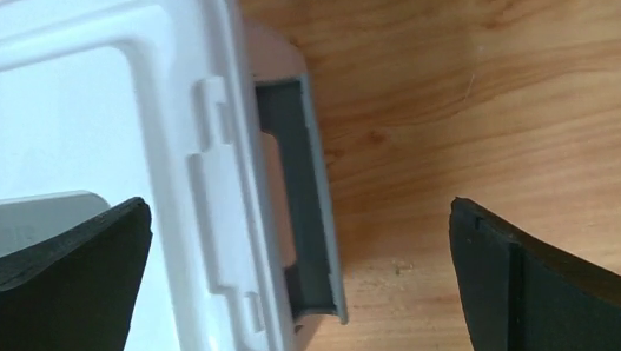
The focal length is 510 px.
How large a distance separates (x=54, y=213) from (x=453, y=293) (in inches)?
9.17

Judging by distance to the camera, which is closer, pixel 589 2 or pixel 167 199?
pixel 167 199

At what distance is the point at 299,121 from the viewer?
207 mm

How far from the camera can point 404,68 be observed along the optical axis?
1.020 ft

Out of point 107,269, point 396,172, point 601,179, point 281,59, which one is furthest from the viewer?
point 396,172

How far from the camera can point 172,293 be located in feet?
0.67

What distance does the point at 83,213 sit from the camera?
8.44 inches

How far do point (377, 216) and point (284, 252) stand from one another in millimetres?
131

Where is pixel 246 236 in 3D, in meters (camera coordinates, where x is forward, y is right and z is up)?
(0.193, -0.024, -0.023)

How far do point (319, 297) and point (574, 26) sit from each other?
20.3 centimetres

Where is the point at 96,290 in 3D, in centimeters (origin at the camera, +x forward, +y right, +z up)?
(11.4, -4.7, -2.5)

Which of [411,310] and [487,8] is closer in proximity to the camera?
[487,8]

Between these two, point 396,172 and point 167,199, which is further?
point 396,172

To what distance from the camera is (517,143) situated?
0.968ft

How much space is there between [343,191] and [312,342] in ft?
0.37

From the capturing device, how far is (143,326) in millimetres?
213

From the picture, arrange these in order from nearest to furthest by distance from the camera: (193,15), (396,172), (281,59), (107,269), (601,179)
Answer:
1. (107,269)
2. (193,15)
3. (281,59)
4. (601,179)
5. (396,172)

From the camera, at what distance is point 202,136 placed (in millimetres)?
190

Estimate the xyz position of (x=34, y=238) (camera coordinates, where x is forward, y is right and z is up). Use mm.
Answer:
(227, -122, -28)

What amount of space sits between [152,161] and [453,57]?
0.624 ft

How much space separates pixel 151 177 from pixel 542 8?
229 mm

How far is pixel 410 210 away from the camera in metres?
0.33

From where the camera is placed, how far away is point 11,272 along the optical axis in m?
0.09
